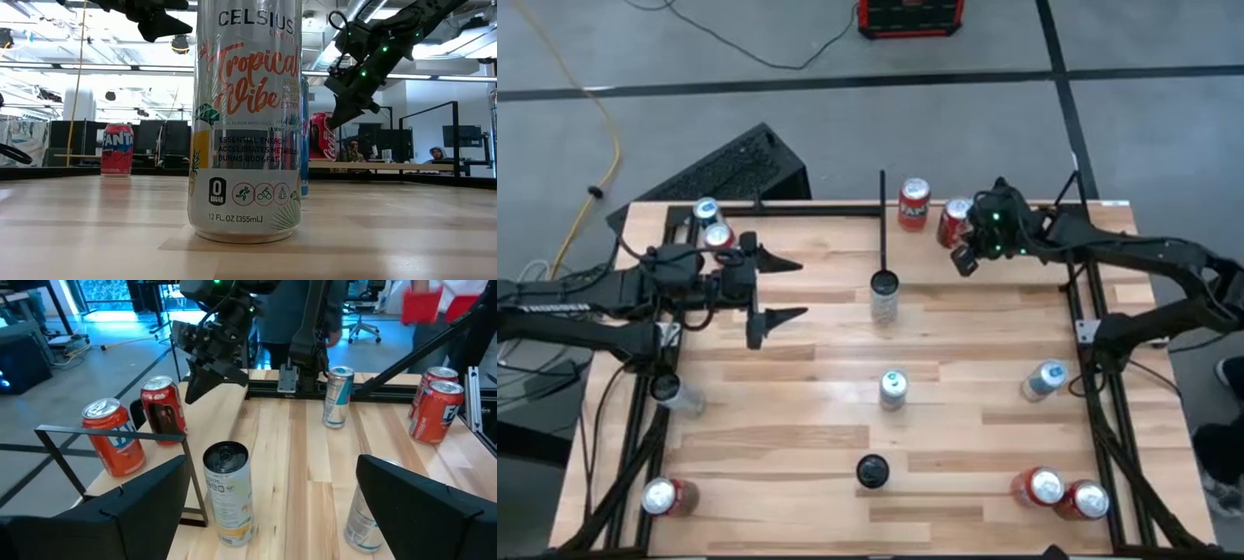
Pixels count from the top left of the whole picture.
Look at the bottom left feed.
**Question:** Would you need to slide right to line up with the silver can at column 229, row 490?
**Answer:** No.

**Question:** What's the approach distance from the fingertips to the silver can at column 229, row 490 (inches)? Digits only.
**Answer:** 5.9

